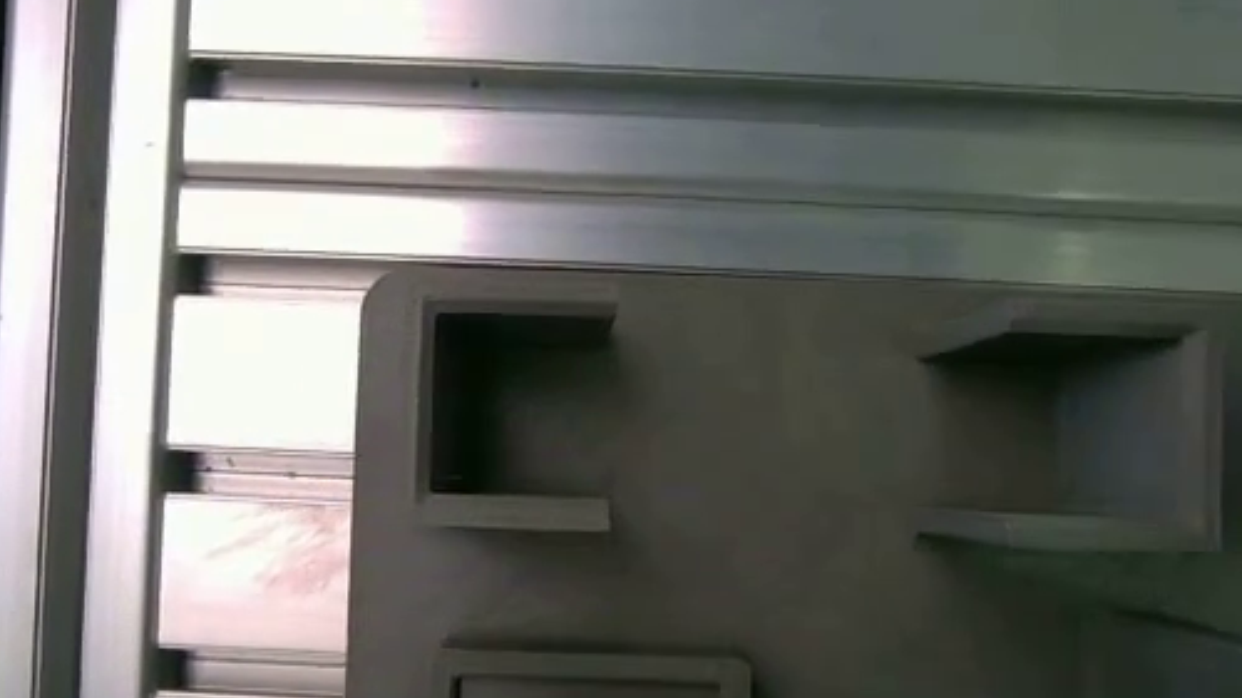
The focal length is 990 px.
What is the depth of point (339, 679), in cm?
19.8
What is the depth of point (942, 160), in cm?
19.7
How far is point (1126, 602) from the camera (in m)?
0.19
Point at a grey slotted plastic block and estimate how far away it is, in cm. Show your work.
Pixel: (1114, 388)
Edge pixels: (955, 426), (1220, 426)
Size in pixels = 1220 - 955 = 265 px
Actual size ≈ 4.6 cm
Depth = focal length · actual size / size in pixels = 990 · 4.6 / 265 = 17.2 cm
